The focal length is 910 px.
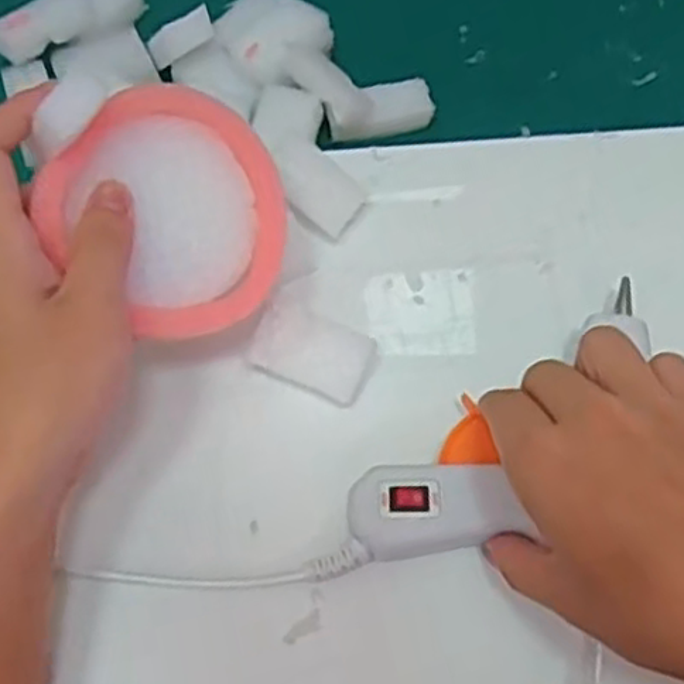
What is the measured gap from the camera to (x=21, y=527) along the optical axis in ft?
0.977

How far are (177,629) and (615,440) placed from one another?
0.180 metres

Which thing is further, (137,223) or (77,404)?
(137,223)

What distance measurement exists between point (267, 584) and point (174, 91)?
198 millimetres

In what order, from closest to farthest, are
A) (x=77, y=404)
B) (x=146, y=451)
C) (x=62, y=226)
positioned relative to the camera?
(x=77, y=404), (x=62, y=226), (x=146, y=451)

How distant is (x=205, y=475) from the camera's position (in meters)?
0.378

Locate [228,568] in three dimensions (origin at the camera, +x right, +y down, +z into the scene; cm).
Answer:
(-4.5, 8.9, 35.8)

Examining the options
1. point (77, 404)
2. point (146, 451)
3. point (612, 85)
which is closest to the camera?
point (77, 404)

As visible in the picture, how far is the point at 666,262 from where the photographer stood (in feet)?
1.395

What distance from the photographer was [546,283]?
1.384 feet

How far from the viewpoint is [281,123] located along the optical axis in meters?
0.435

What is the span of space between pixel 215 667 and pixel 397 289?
0.598 ft

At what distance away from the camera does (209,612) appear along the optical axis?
1.149 feet

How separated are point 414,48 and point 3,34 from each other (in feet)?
0.726

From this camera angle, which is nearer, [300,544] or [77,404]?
[77,404]

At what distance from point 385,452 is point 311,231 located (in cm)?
11.3

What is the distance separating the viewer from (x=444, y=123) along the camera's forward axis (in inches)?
19.01

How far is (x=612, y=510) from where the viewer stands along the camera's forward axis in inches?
10.48

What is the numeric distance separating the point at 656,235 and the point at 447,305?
108mm

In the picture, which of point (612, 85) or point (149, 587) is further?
point (612, 85)

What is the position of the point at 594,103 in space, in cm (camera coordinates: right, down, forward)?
(13.6, -12.8, 48.7)

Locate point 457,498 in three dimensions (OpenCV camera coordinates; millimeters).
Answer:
(44, 60, 348)

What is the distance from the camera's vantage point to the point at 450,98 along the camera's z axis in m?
0.487
